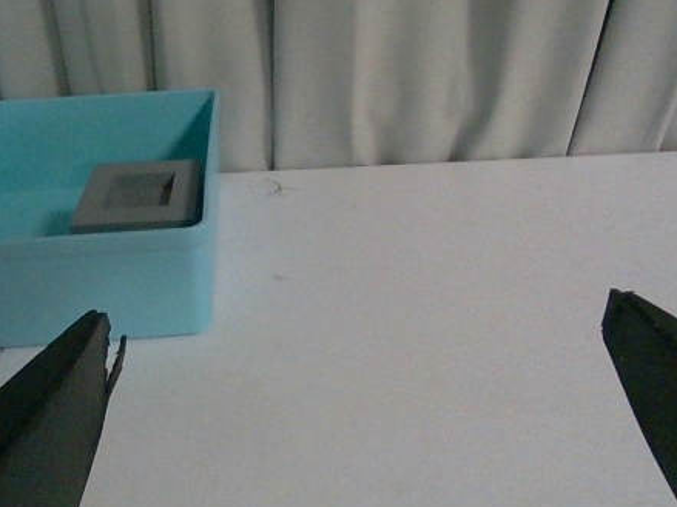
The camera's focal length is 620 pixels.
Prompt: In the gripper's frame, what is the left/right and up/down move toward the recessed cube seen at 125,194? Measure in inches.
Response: left by 5.3in, down by 7.3in

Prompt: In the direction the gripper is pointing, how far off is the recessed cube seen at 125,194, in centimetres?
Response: 33.8cm

